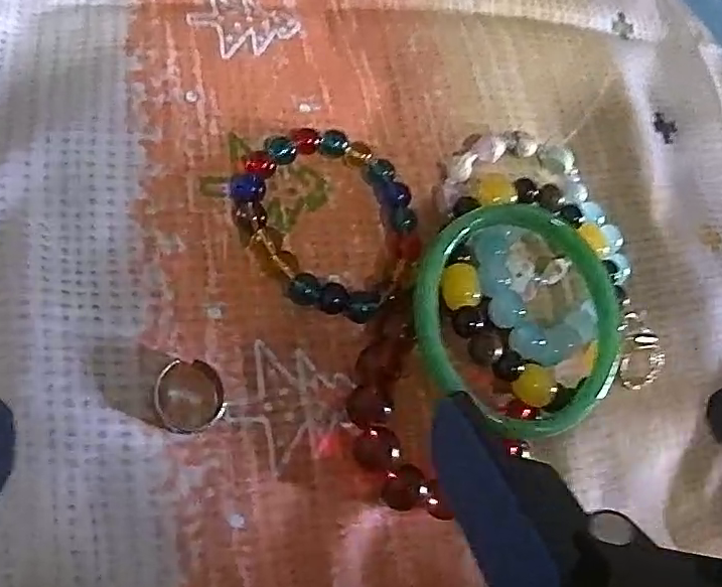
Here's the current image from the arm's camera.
Are the camera and pixel (191, 15) separated by more than 0.5 m?
nope
Please give distance of pixel (470, 34) from pixel (402, 325).
about 0.130 m
Please identify which of pixel (451, 368) and pixel (602, 426) is nearest the camera.
pixel (451, 368)
Which lies at the greater depth: pixel (470, 34) or pixel (621, 417)?
pixel (470, 34)
Using depth, how far is pixel (602, 426) from pixel (451, 368)?
about 0.073 m
Between pixel (542, 388) and pixel (621, 417), how far is it?
about 0.049 m
How much distance separates the camera from pixel (542, 388)?
about 0.183 m
